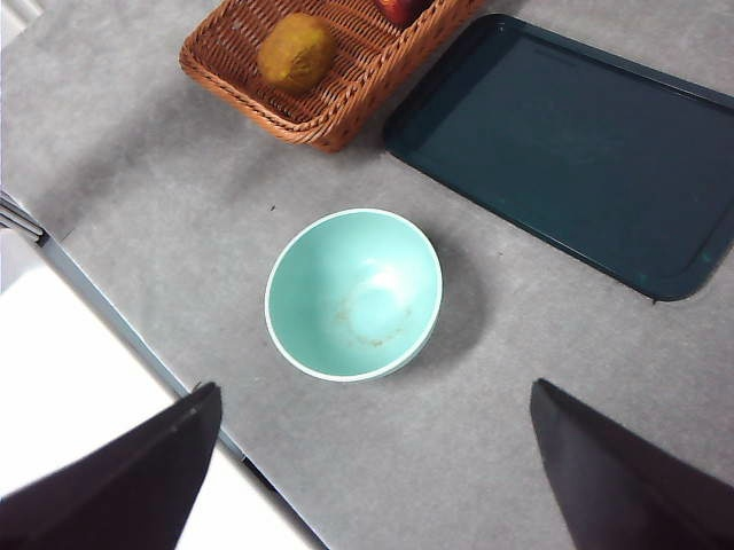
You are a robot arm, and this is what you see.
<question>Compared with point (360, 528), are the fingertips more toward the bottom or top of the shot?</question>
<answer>Top.</answer>
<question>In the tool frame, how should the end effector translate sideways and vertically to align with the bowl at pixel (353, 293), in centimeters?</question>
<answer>1.7 centimetres to the left and 8.4 centimetres down.</answer>
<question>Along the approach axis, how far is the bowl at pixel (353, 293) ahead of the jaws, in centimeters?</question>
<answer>25.7 centimetres.</answer>
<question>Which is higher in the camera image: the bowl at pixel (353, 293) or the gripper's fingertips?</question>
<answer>The bowl at pixel (353, 293).</answer>
